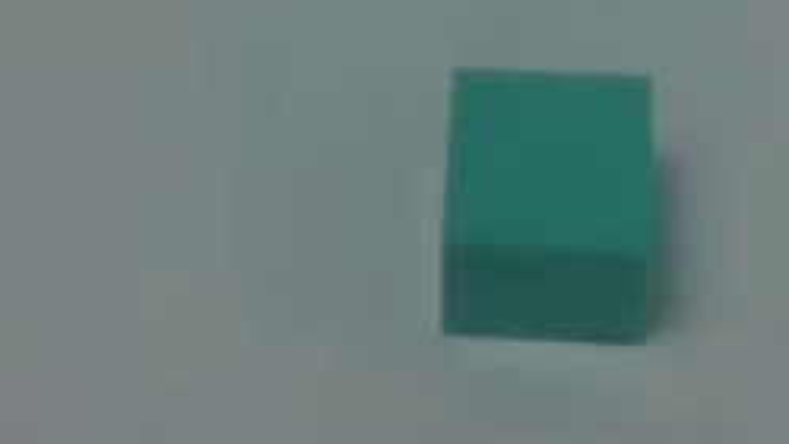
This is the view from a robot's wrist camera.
What's the actual width across the teal cube in centimetres?
Answer:
4.2
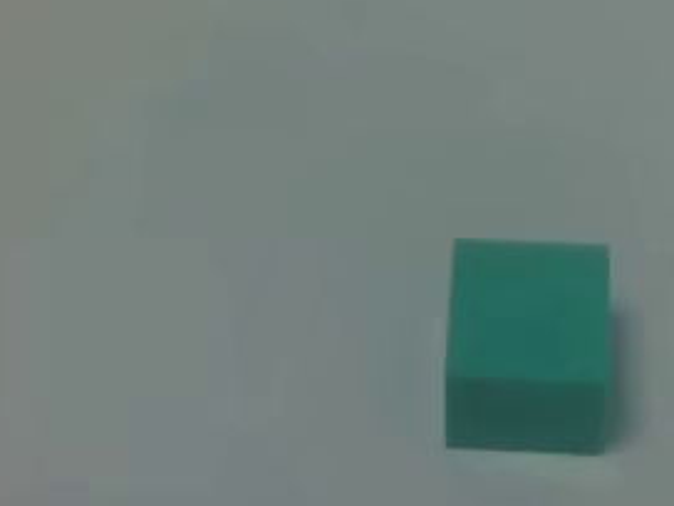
What's the actual width across the teal-green cube in centimetres?
Answer:
4.1
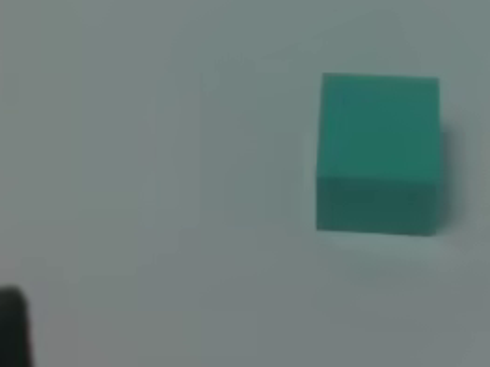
What's the actual width across the teal block in centimetres?
Answer:
4.2
